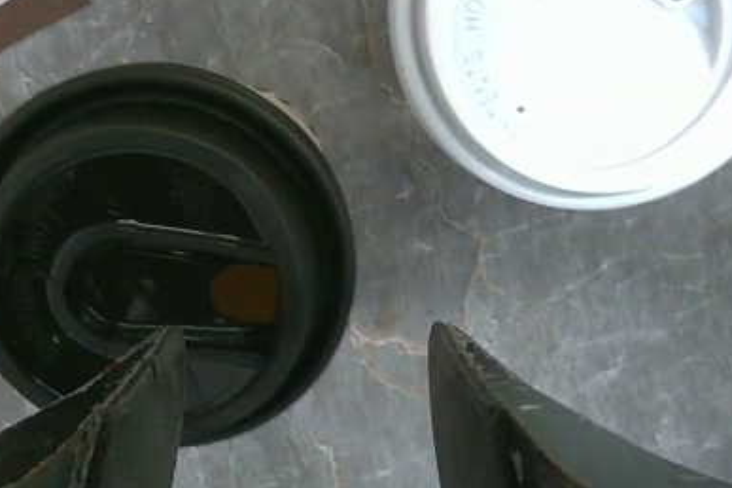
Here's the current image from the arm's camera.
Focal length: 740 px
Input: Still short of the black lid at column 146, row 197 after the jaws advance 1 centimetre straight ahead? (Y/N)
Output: Y
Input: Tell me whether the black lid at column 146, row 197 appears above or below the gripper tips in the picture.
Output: Above
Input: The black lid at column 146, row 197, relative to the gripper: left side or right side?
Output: Left!
